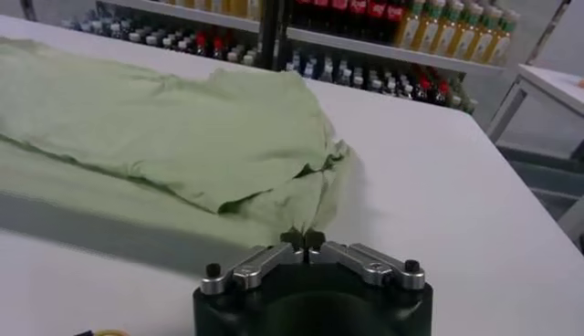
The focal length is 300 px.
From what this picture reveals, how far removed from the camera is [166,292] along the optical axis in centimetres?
21.7

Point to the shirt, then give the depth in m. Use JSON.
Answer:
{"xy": [163, 128], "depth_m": 0.353}

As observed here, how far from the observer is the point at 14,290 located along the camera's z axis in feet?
0.667

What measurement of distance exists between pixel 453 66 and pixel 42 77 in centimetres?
129.6

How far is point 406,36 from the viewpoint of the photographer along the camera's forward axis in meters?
1.182

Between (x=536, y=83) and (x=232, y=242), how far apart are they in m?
1.126

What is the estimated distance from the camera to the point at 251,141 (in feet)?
1.137

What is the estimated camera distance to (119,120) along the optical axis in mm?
354

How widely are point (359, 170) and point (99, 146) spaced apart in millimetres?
293

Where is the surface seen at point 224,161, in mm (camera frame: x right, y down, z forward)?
(-75, -11, 316)

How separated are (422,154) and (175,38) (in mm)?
1288

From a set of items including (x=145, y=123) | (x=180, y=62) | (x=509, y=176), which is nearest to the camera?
(x=145, y=123)

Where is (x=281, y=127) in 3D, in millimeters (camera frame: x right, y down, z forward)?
(-17, -55, 376)

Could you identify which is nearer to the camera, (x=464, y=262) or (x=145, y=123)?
(x=464, y=262)

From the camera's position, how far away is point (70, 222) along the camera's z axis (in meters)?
0.245

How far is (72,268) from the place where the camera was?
209 mm

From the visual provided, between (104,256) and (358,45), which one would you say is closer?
(104,256)

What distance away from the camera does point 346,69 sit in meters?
1.287
